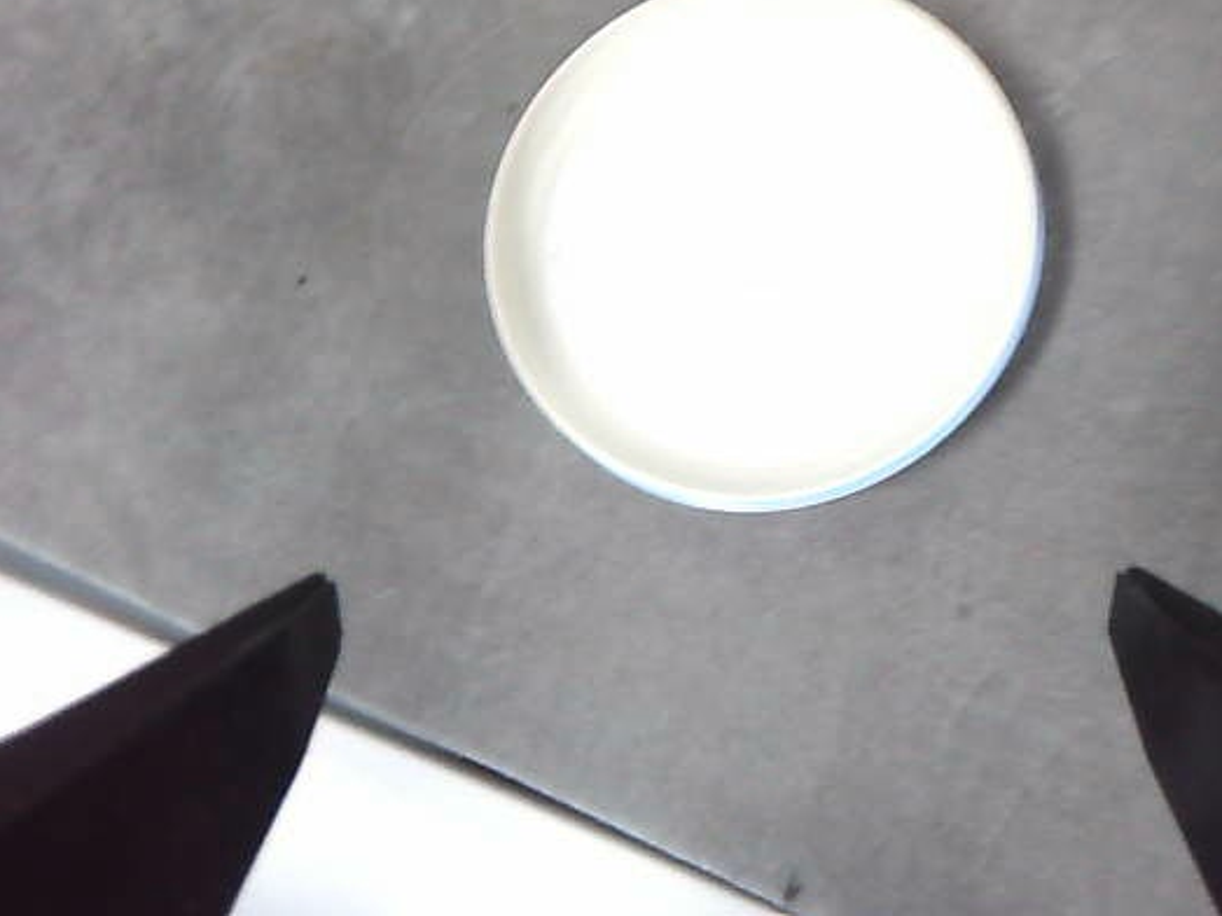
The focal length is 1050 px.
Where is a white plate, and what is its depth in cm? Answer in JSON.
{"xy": [765, 220], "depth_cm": 41.4}
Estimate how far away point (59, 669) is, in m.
0.445
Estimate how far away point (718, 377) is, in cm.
40.0
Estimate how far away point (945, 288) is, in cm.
38.8
